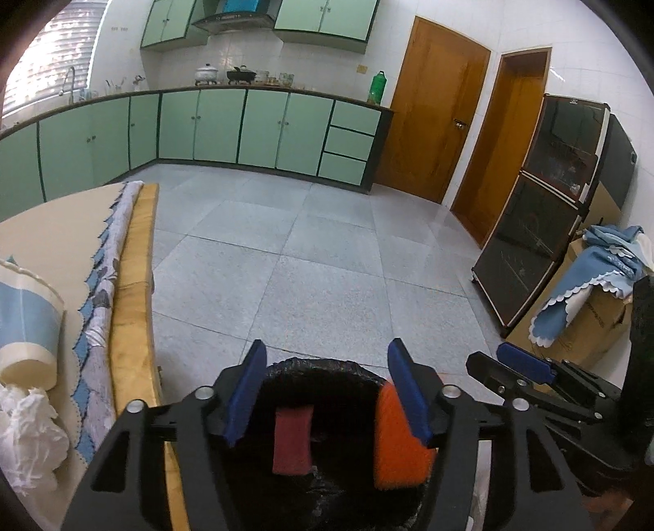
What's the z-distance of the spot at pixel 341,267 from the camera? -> 110.6cm.
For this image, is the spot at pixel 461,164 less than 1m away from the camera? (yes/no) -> No.
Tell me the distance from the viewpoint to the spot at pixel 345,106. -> 156.7cm.
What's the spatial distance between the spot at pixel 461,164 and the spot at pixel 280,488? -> 283.4cm.
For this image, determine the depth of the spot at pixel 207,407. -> 6.7cm.
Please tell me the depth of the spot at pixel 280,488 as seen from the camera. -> 35.5cm.
